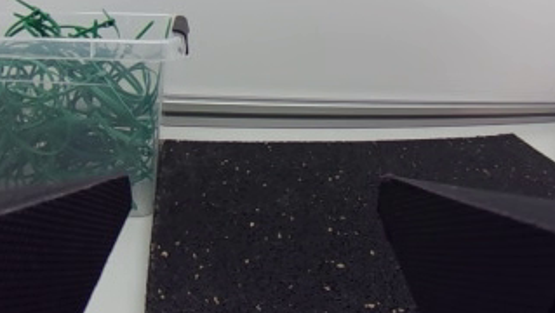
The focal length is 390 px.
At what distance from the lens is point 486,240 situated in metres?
0.07

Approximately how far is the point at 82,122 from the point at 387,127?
50.4cm

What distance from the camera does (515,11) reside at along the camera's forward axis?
2.226 ft

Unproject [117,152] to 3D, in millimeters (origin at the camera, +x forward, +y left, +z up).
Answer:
(334, 142, 0)

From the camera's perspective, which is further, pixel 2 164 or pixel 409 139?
pixel 409 139

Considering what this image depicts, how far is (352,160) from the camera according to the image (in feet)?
1.67

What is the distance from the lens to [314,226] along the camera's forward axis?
0.37 metres

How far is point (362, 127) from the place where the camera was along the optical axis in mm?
654

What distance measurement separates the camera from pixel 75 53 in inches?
10.49

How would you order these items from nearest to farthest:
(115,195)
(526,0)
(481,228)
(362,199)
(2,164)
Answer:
(481,228), (115,195), (2,164), (362,199), (526,0)

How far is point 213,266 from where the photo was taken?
0.31 meters

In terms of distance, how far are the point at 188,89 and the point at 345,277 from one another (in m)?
0.41

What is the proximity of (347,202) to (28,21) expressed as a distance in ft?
1.35

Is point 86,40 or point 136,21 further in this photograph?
point 136,21

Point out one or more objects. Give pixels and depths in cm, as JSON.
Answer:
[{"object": "bin", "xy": [46, 119], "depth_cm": 30.2}]

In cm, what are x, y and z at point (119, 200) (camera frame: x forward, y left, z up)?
(10.6, 4.4, -1.4)

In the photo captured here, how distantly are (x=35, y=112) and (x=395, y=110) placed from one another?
21.93 inches

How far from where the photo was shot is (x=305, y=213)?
1.290 ft
